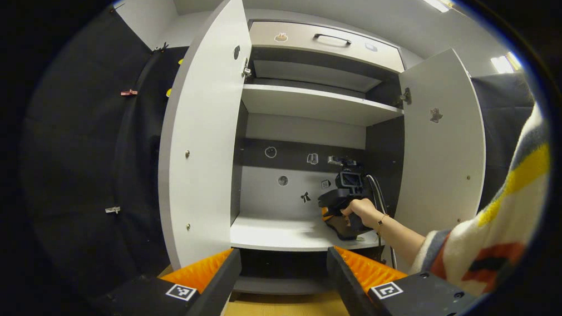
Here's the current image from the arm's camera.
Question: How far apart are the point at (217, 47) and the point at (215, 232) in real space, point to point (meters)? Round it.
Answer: about 0.37 m

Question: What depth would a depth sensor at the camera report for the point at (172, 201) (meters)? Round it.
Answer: about 0.16 m

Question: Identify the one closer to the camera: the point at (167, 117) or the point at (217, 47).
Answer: the point at (167, 117)

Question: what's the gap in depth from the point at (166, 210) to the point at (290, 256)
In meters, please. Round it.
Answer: about 0.47 m

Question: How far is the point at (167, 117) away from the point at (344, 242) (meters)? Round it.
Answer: about 0.54 m

